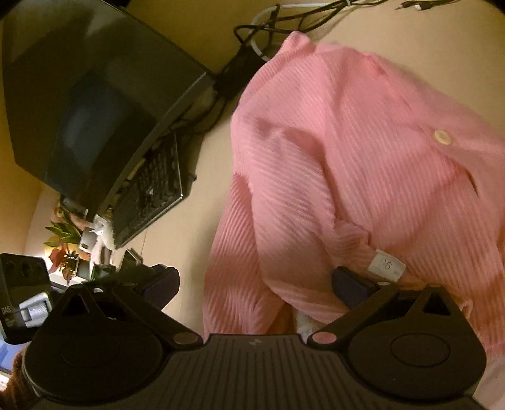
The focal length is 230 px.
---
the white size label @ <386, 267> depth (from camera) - 11 centimeters.
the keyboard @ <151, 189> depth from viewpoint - 42 centimeters.
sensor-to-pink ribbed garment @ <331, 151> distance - 16 centimeters.
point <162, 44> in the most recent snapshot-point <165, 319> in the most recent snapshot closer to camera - Point <165, 319> in the most recent snapshot.
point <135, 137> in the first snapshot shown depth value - 33 centimeters.
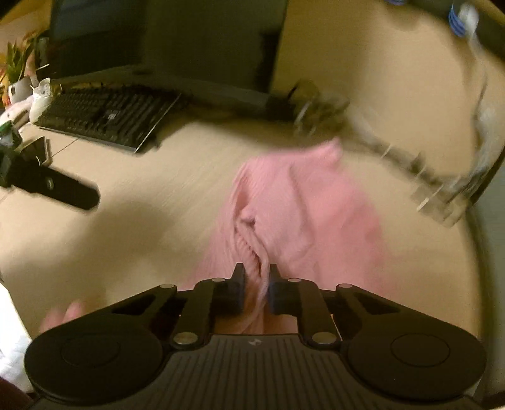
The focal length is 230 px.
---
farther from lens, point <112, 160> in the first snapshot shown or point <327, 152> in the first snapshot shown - Point <112, 160> in the first snapshot shown.
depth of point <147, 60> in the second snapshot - 26 centimeters.
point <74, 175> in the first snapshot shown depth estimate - 45 centimeters.
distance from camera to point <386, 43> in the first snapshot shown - 19 centimeters.
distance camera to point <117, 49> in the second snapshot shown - 26 centimeters.
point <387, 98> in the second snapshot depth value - 35 centimeters.
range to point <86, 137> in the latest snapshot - 34 centimeters.
